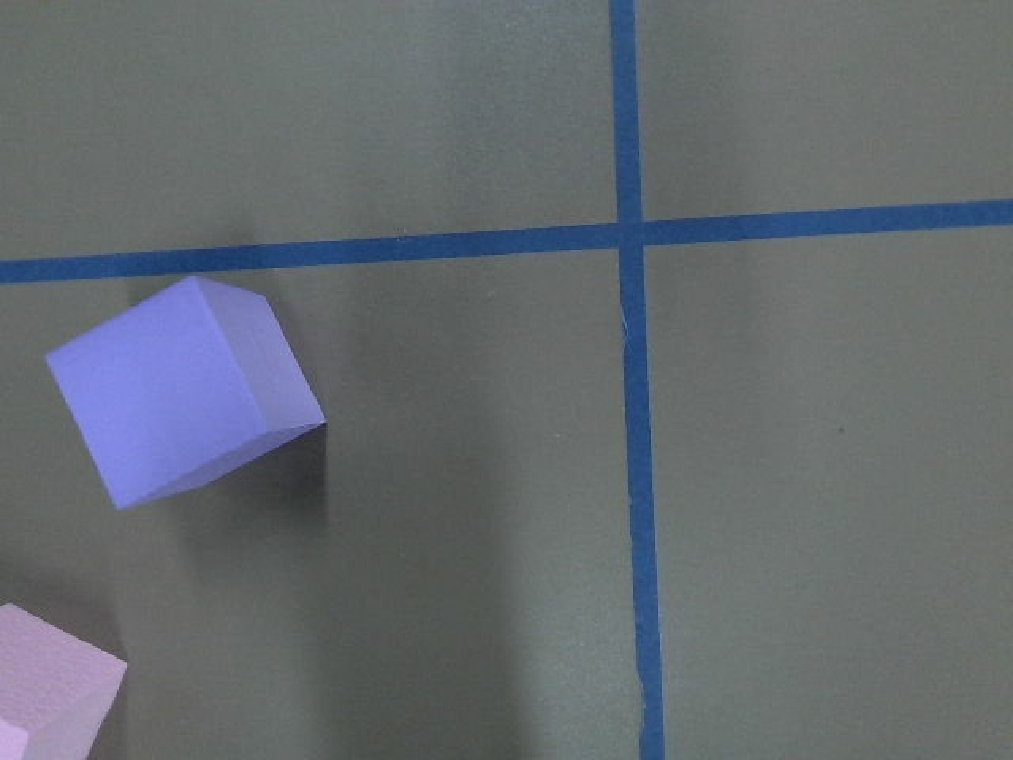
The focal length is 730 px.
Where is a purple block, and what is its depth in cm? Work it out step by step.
Location: (187, 387)
Endpoints: (84, 436), (284, 336)
Size in pixels = sqrt((284 - 84)**2 + (436 - 336)**2) = 224 px
True size ~ 8.2 cm
Distance = focal length * true size / size in pixels = 730 * 8.2 / 224 = 26.7 cm
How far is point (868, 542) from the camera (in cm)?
30.3
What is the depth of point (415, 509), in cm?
31.4
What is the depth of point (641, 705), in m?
0.310
